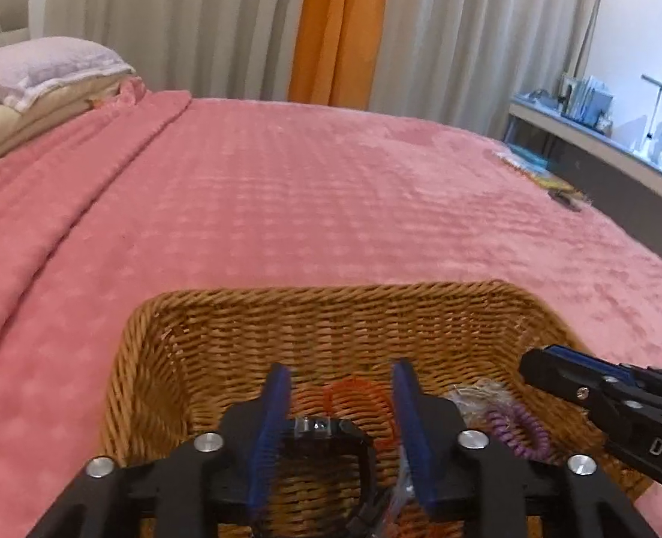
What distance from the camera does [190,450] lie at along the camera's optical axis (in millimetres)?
77

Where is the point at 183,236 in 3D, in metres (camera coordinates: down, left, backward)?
(-0.034, 0.153, -0.360)

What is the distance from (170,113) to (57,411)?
0.84m

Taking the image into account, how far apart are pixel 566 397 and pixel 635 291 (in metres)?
0.48

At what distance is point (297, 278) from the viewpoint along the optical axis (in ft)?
1.08

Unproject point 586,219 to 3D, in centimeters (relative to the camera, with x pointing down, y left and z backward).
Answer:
(-11.7, -57.3, -68.3)

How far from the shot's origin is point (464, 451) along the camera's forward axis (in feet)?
0.25

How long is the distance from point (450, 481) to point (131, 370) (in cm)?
14.3

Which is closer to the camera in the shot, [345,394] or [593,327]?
[345,394]

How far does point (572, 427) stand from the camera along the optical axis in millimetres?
192

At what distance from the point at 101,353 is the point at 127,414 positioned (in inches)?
4.61

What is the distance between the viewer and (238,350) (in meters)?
0.22

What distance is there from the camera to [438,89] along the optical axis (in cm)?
175.3

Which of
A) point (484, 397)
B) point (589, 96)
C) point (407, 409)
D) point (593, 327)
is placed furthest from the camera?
point (589, 96)

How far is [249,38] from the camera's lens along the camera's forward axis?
4.811ft

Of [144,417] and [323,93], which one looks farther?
[323,93]

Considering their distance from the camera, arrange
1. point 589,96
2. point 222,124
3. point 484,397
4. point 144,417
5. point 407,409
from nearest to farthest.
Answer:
point 407,409
point 144,417
point 484,397
point 222,124
point 589,96

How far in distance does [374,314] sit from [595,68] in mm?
2480

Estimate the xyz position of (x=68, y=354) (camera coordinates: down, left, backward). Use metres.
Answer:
(0.059, 0.188, -0.210)

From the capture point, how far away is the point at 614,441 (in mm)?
83

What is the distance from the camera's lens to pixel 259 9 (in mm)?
1385

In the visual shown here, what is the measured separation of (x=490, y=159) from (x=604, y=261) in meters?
0.53

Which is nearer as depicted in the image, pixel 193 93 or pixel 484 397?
pixel 484 397
